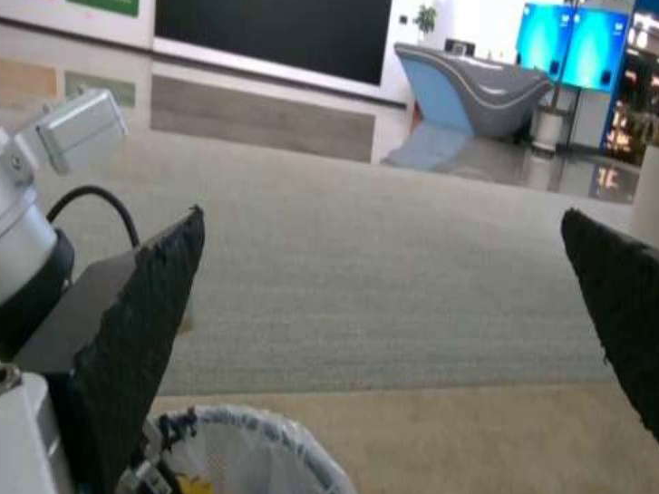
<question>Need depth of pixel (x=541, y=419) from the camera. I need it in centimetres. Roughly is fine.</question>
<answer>102 cm</answer>
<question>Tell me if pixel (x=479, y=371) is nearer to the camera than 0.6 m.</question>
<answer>No</answer>
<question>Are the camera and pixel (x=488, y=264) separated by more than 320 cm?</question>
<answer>No</answer>
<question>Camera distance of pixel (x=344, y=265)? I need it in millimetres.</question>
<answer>1578 mm</answer>
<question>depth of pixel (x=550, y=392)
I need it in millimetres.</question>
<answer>1120 mm</answer>
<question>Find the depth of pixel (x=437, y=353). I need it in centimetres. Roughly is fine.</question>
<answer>118 cm</answer>
